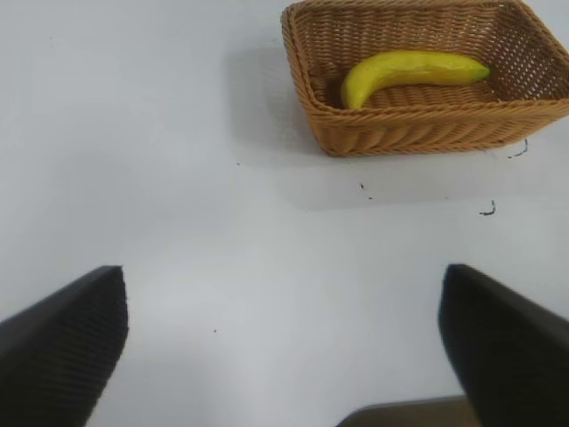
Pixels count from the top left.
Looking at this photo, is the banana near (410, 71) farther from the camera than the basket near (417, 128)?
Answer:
Yes.
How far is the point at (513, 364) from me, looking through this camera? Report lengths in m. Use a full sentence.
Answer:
The camera sees the point at (513, 364) at a depth of 0.091 metres.
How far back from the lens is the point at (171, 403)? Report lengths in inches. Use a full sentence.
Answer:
Measured from the camera, the point at (171, 403) is 10.7 inches away.
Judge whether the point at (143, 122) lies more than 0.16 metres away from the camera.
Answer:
Yes.
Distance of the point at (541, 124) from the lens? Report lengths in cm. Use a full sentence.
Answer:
In this image, the depth of the point at (541, 124) is roughly 37.3 centimetres.
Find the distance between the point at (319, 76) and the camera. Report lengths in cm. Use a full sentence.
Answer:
Measured from the camera, the point at (319, 76) is 44.1 centimetres away.
